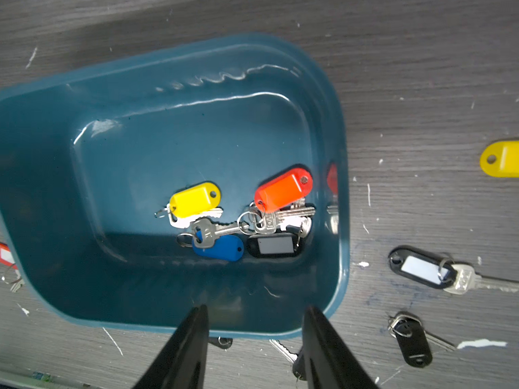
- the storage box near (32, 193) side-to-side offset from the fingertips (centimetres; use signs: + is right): -17.4
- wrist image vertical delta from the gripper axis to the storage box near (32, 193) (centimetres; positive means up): 0.6
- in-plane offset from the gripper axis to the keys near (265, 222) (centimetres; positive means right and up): [0.2, -2.3]
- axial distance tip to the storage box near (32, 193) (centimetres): 8.8
